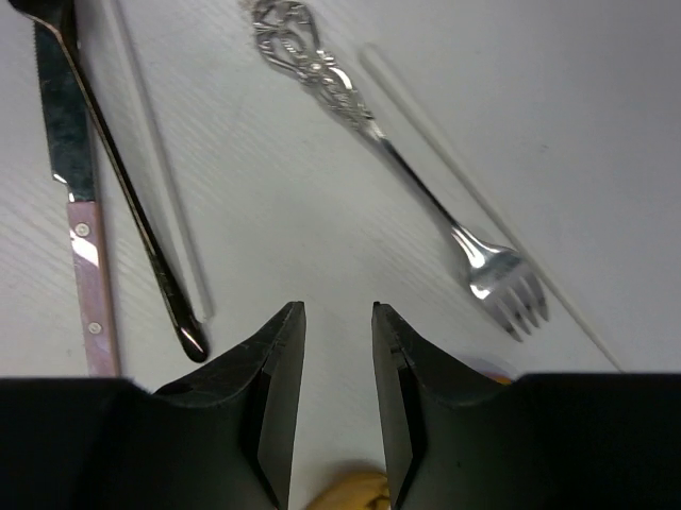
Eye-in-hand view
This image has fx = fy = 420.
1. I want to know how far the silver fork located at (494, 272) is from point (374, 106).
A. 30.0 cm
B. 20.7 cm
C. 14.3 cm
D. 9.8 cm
D
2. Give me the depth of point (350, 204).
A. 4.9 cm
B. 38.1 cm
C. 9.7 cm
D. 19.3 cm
D
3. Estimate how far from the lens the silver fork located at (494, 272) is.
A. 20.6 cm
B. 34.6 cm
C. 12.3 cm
A
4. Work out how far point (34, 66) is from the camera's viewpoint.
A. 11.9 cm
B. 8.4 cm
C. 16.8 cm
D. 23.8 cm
C
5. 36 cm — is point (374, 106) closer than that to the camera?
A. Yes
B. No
A
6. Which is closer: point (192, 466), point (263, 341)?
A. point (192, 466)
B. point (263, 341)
A
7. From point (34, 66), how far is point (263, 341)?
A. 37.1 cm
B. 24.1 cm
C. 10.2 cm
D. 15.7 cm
D
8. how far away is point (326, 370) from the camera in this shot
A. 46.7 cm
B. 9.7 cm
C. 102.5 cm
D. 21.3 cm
D
